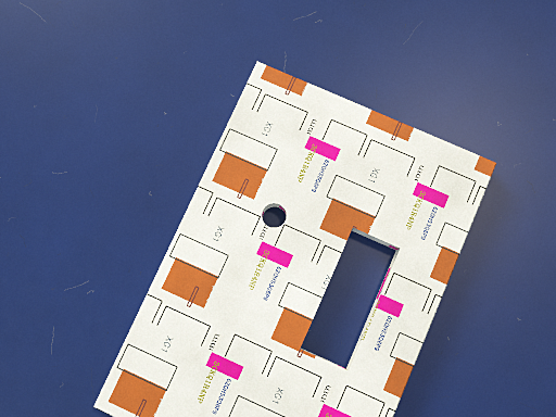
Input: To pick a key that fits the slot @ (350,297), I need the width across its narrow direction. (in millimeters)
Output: 24 mm
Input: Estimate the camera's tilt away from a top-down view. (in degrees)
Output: 9°
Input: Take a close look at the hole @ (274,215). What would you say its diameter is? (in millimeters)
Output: 12 mm
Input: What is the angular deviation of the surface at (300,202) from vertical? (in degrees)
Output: 90°
